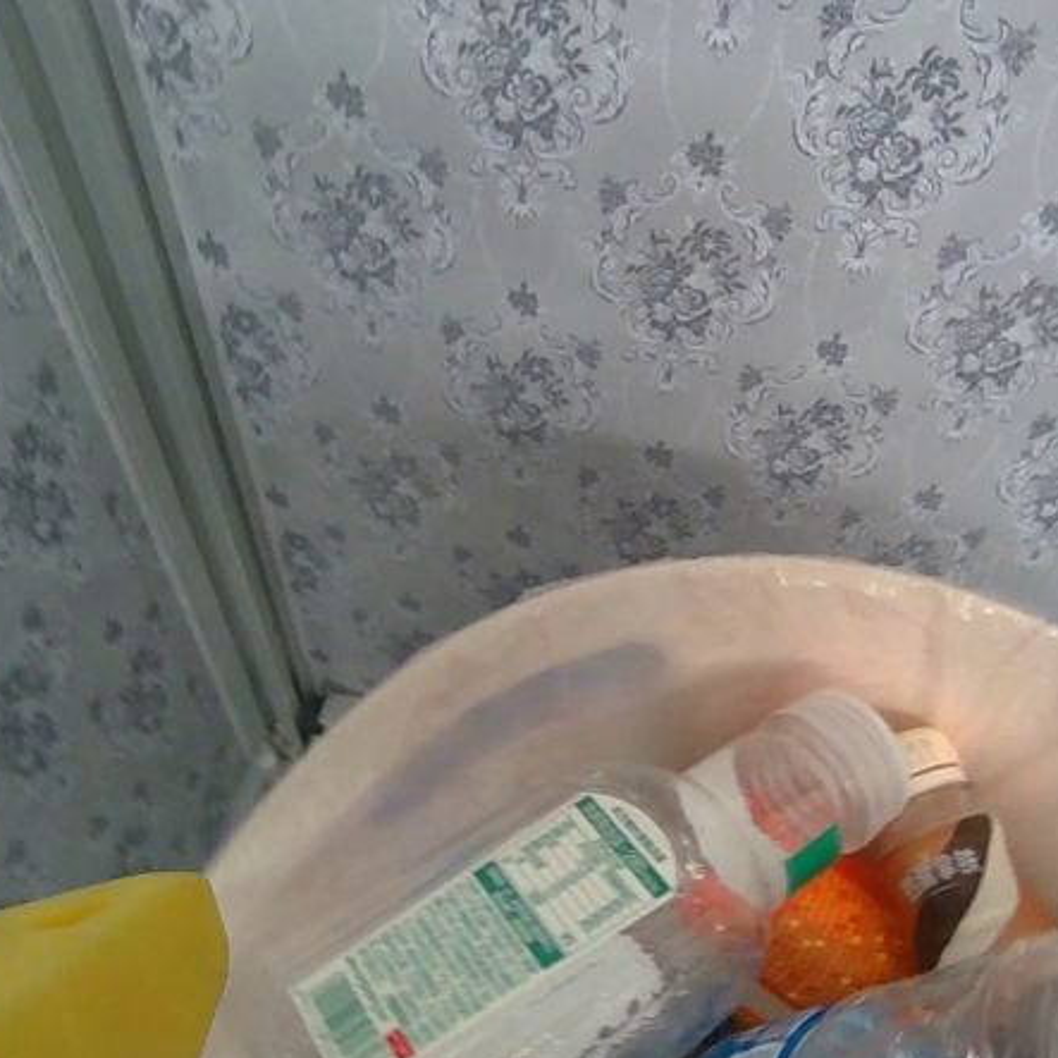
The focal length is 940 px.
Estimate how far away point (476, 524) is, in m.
0.440
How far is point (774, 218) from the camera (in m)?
0.313
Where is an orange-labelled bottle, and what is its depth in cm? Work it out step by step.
Pixel: (944, 858)
Opposite edges: (880, 878), (996, 821)
Apparent size = √((996 − 880)² + (878 − 821)²) = 129 px
Physical size ≈ 3.5 cm
Distance from the camera = focal length × physical size / apparent size = 940 × 3.5 / 129 = 25.5 cm
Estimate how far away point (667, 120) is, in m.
0.292
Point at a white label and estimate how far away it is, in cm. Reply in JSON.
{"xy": [593, 865], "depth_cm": 20.2}
